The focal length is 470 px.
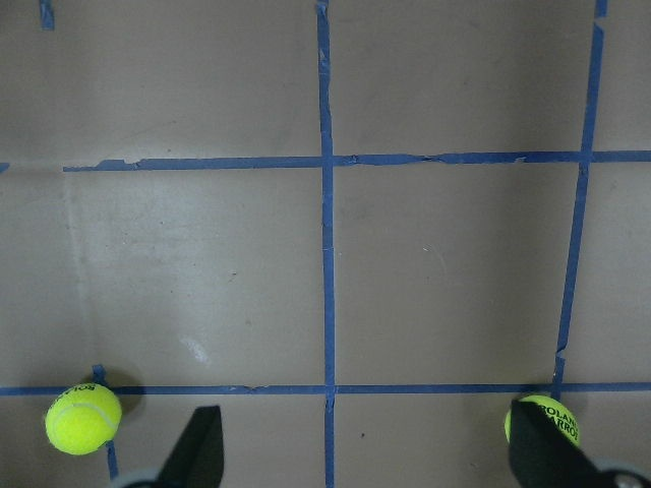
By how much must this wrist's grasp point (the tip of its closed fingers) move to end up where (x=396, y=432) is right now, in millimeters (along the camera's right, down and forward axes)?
(59, 148, 350)

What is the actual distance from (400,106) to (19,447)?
0.552 metres

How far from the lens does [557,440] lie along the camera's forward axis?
0.394ft

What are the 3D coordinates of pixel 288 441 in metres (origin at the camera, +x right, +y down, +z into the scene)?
(-0.047, 0.220, 0.515)

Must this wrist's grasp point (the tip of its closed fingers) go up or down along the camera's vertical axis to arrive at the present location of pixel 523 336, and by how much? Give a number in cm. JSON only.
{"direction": "down", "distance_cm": 3.7}

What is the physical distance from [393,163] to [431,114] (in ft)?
0.181

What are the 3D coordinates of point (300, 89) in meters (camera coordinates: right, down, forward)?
(-0.028, -0.136, 0.422)

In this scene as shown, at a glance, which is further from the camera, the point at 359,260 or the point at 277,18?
the point at 359,260

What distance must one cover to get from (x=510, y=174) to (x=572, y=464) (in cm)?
36.3

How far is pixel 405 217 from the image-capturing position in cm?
45.0

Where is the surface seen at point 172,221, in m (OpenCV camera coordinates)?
(-0.154, -0.019, 0.455)

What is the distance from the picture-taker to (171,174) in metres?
0.443

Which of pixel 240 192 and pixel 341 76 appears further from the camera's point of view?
pixel 240 192

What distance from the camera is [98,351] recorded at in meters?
0.491

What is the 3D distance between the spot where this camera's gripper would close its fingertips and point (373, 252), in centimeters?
30.5

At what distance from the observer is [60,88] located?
16.74 inches

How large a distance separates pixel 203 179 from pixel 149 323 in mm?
163

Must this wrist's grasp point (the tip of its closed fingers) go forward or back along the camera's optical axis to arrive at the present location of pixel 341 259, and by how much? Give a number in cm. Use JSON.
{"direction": "forward", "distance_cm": 30.2}

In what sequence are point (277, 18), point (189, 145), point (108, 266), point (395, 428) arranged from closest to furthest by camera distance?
point (277, 18), point (189, 145), point (108, 266), point (395, 428)

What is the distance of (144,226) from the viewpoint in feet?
1.497

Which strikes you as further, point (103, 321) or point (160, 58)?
point (103, 321)

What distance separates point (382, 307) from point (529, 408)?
0.337 meters

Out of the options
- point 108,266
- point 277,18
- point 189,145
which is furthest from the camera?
point 108,266

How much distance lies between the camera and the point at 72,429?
440mm

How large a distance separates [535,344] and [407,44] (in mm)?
320

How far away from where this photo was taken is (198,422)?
0.133 m

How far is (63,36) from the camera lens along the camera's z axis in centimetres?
41.4
